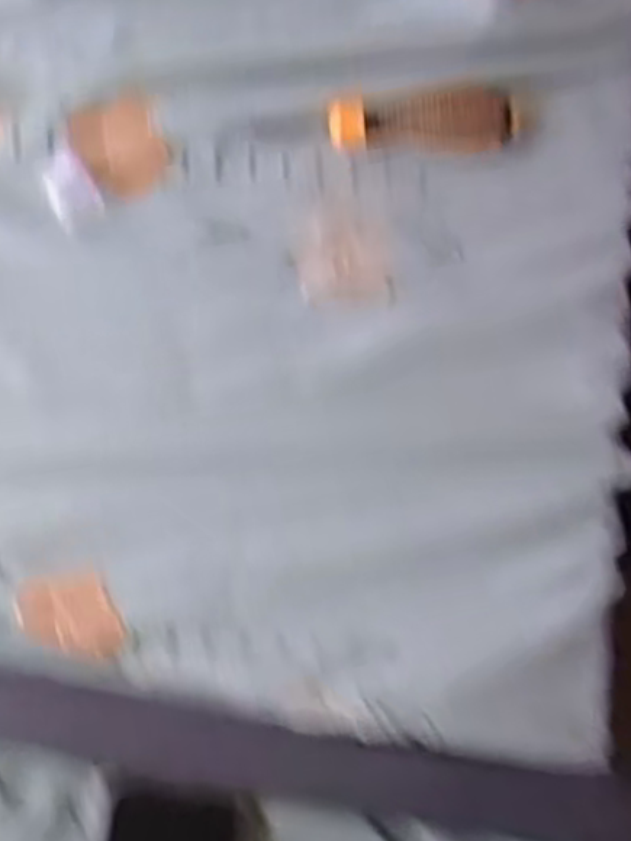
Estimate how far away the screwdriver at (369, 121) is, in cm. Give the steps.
Edges: (251, 125), (525, 123)
Real span across the line of sight ≈ 16.1 cm
Span in pixels = sqrt((525 - 251)^2 + (125 - 123)^2) = 274 px
Focal length ≈ 1110 px
Depth = focal length * real span / span in pixels = 1110 * 16.1 / 274 = 65.2 cm
